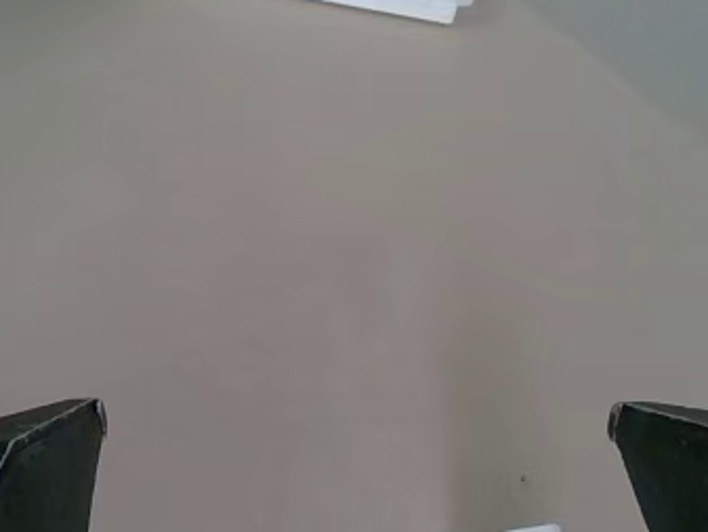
Input: How far away does the point at 221,514 sit from the point where this was shot? [centimetres] Round it. Answer in a sentence.
Output: From the lens, the point at 221,514 is about 24cm away.
Input: Could you estimate how much farther the point at 215,221 is from the camera than the point at 114,362? [centimetres] Round it. Answer in a sentence.
Output: Along the optical axis, the point at 215,221 lies beyond the point at 114,362 by 4cm.
Input: Is the point at 251,207 set back farther from the camera than the point at 198,430? Reply YES or NO.
Output: YES
Input: How far back is the point at 660,97 relative to the point at 192,156, as seen by the camera? [centimetres] Round it. Answer in a sentence.
Output: Relative to the camera, the point at 660,97 is deeper than the point at 192,156 by 6cm.
Input: How far apart, point to point, are the point at 660,97 and the point at 198,430? [centimetres] Round it. Tell me briefly.
Output: Straight-line distance, the point at 660,97 to the point at 198,430: 25cm.
